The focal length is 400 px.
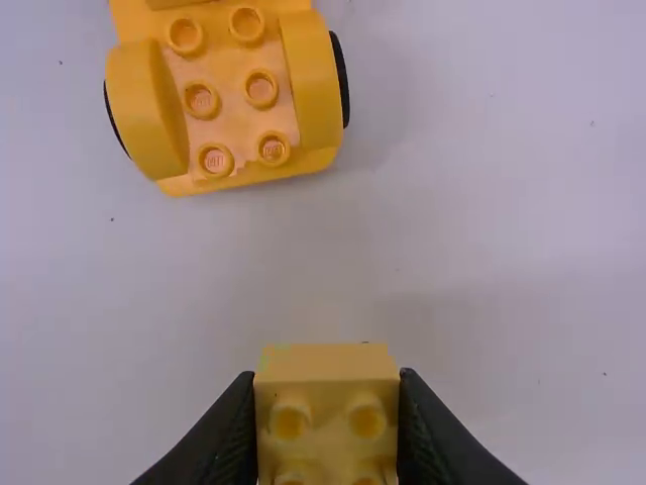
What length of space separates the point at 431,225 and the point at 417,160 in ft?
0.07

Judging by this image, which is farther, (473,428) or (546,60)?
(473,428)

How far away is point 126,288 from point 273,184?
6.0 cm

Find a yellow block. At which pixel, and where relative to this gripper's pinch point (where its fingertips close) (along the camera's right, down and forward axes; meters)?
(328,369), offset (0.000, -0.007, -0.004)

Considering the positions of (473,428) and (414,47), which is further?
(473,428)

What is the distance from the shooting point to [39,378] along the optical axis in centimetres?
13.4

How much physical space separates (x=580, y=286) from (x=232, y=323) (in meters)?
0.13

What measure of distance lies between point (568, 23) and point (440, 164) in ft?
0.20

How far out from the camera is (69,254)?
0.13m

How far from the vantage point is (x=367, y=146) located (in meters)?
0.13

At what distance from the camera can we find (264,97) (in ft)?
0.34

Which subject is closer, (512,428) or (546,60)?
(546,60)

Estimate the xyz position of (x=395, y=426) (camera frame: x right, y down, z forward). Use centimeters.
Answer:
(1.5, 3.9, 8.6)

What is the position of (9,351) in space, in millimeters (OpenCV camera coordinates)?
(-106, 35, 132)

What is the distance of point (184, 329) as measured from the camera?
135 mm

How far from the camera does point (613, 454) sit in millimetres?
156

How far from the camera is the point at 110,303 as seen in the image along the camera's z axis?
0.431 ft

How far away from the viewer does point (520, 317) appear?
143 millimetres
